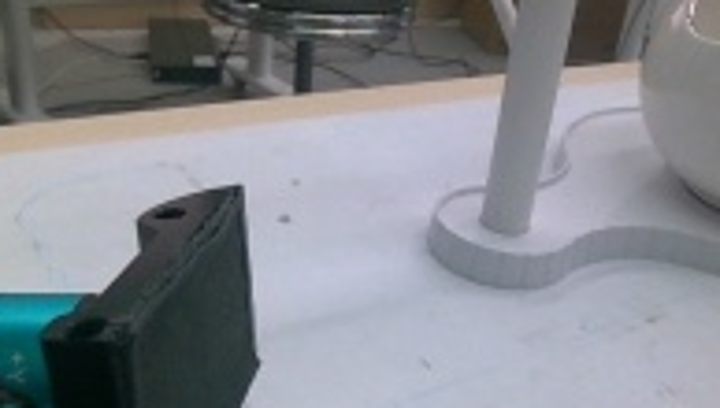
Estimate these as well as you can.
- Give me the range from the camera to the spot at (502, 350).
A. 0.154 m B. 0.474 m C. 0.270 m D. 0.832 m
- C
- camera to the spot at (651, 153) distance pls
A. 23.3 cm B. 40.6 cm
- B
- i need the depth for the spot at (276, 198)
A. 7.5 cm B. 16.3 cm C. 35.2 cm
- C
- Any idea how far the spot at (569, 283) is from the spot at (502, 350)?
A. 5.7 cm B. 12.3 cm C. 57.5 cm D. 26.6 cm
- A
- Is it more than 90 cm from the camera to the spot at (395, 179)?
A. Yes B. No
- B
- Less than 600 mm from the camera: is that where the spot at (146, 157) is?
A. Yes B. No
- A
